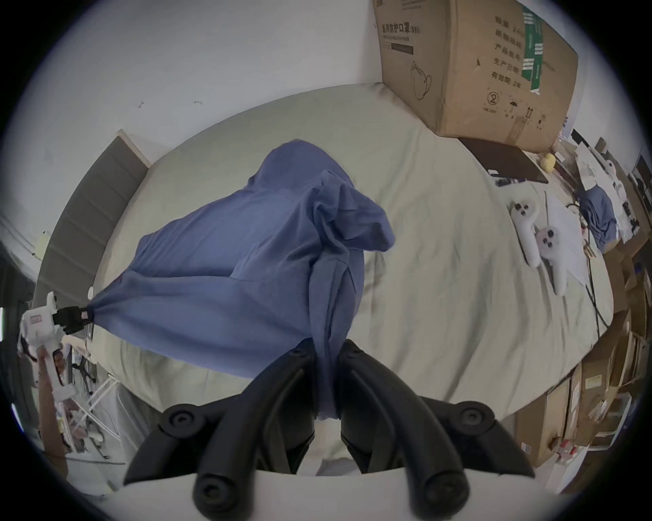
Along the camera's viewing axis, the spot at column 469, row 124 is 0.326 m out.
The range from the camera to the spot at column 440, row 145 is 0.358 m.
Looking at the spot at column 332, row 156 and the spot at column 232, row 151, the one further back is the spot at column 232, row 151.
